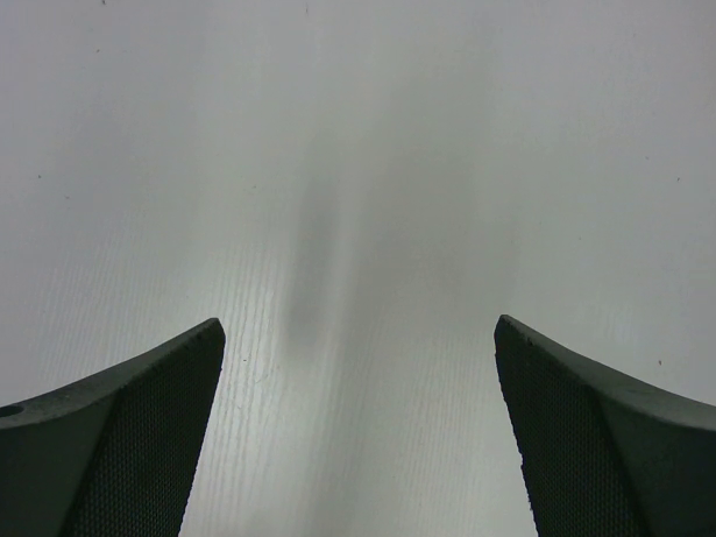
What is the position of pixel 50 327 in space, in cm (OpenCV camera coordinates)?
(-20.2, 3.9, 29.8)

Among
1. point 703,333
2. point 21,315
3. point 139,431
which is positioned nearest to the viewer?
point 139,431

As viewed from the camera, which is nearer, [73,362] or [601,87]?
[73,362]

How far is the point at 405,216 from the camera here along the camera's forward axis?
0.32 metres

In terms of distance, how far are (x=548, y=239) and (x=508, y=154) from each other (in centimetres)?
6.8

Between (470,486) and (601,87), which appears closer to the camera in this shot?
(470,486)

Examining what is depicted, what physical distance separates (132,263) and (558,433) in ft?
0.94

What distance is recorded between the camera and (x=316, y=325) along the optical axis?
0.31 metres

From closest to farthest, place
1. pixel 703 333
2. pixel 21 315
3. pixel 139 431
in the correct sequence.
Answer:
1. pixel 139 431
2. pixel 21 315
3. pixel 703 333

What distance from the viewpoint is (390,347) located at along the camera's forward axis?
0.32m

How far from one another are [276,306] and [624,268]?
253 millimetres

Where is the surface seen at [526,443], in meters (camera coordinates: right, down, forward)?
(0.044, 0.046, 0.119)

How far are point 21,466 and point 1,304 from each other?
300 mm

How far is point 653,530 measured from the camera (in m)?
0.07

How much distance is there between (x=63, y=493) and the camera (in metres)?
0.07

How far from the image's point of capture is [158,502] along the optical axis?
0.10 m

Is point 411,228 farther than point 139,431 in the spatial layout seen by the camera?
Yes

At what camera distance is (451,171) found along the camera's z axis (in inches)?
12.77

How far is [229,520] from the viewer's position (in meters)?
0.30

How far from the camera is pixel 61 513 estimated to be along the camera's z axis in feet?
0.23

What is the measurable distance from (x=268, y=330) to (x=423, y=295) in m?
0.11

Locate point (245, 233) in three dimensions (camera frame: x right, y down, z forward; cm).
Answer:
(-7.7, -2.4, 31.1)

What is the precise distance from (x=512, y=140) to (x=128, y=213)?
0.896 feet
